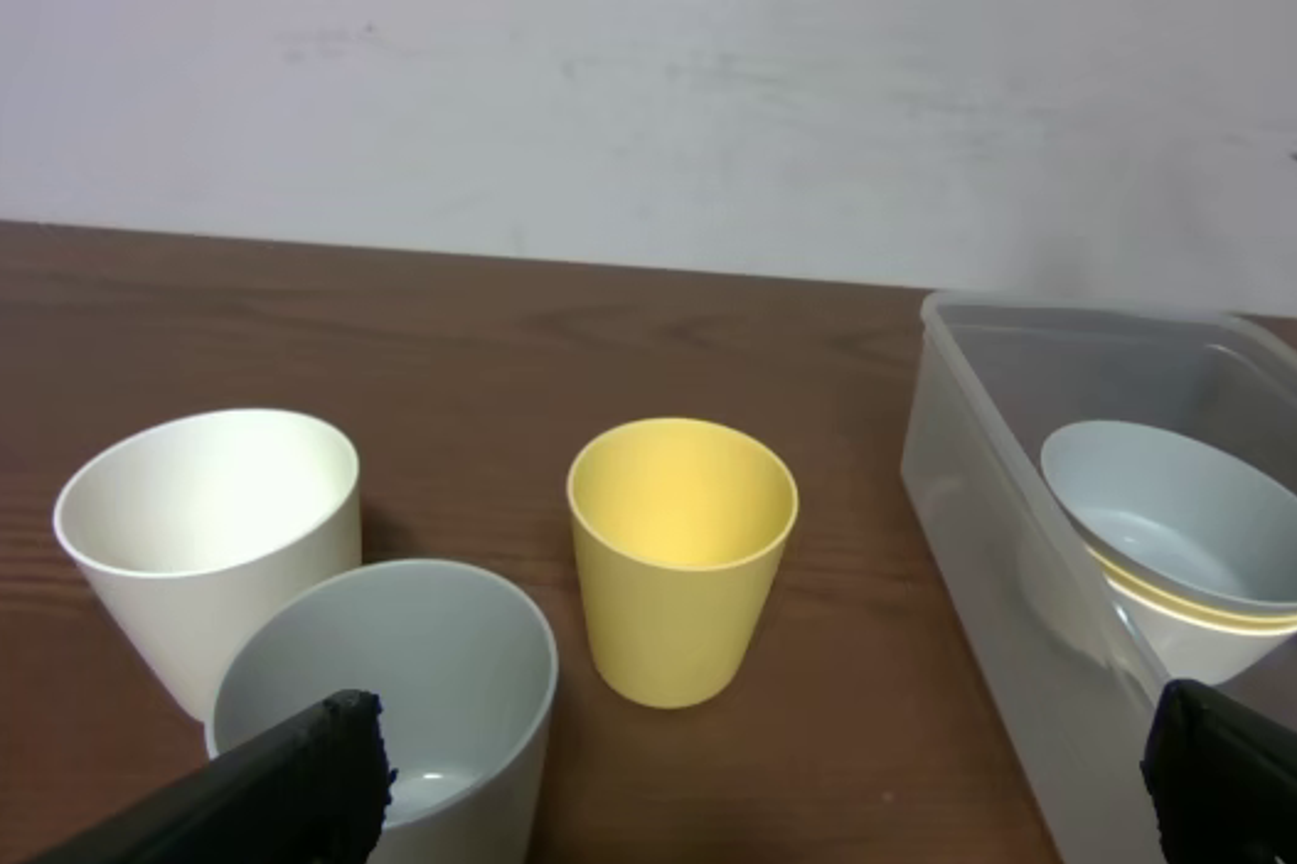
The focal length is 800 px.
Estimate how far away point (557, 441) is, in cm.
41.3
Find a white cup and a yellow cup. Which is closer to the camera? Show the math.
White cup: at (207, 520), depth ≈ 26.7 cm
Yellow cup: at (682, 493), depth ≈ 30.2 cm
Comparison: 26.7 < 30.2
Answer: white cup
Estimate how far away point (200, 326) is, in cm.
45.7
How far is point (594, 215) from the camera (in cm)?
57.4
